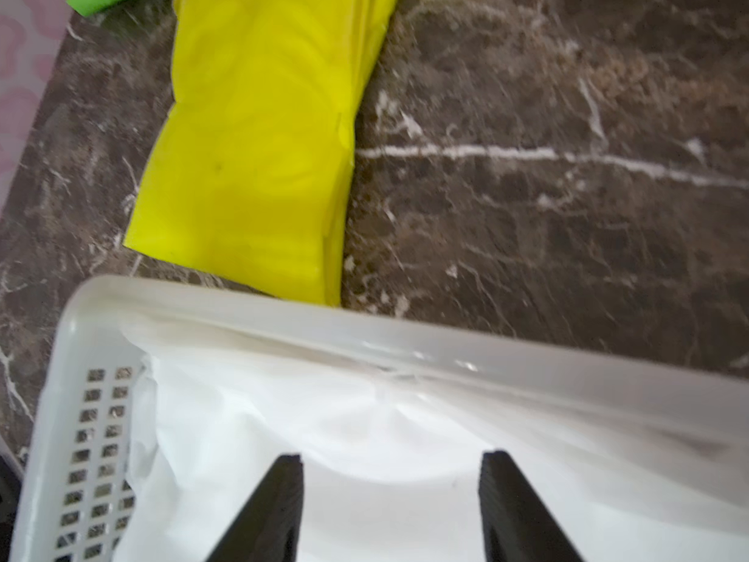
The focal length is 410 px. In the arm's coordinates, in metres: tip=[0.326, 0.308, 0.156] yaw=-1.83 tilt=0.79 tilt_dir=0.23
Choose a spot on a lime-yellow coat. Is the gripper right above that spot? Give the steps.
Lime-yellow coat: pixel (254, 132)
Going straight down, the gripper lands at: (501, 401)
Error right in the image ~ -0.146 m
Error up in the image ~ 0.158 m
Image right, in the arm's axes = (cos(yaw), sin(yaw)) = (cos(-1.83), sin(-1.83)) = (-0.256, -0.967)
Image up, in the arm's axes = (-sin(yaw), cos(yaw)) = (0.967, -0.256)
Move = error right * image right + error up * image up = -0.146 * (-0.256, -0.967) + 0.158 * (0.967, -0.256) = (0.190, 0.101) m
Target = tip + move = (0.326, 0.308) + (0.190, 0.101) = (0.516, 0.409) m
Length of the move = sqrt(0.190**2 + 0.101**2) = 0.215 m
Lined up (within 0.02 m)? 0.215 >= 0.02, so no
